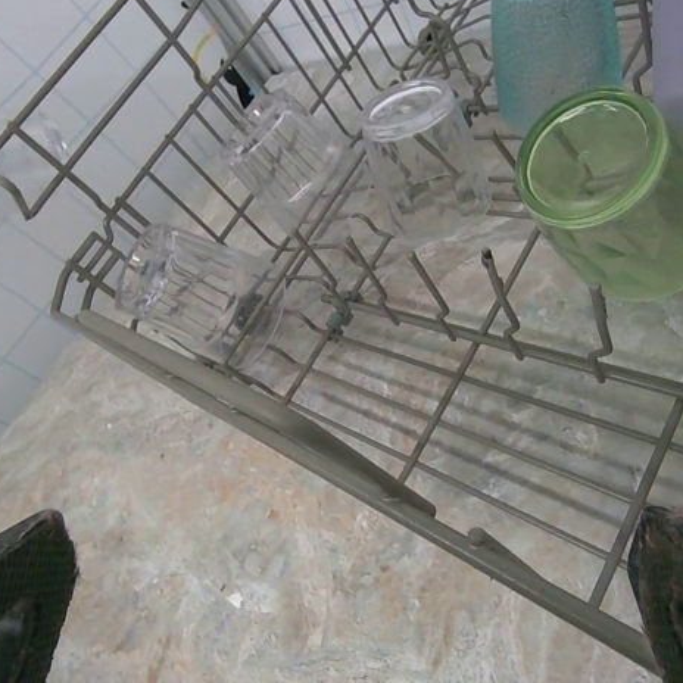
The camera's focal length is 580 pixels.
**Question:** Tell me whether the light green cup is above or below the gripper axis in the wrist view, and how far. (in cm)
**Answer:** 1.9 centimeters up

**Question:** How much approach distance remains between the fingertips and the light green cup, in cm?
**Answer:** 16.1 centimeters

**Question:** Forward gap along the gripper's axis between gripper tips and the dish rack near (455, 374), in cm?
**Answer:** 24.5 centimeters

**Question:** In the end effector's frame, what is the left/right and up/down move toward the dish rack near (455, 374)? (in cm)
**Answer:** 6.9 centimeters right, then 11.1 centimeters down

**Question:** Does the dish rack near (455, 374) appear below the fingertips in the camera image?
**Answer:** nope

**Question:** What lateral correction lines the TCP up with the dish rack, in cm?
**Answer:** 6.9 centimeters right

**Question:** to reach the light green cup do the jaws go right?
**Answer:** yep

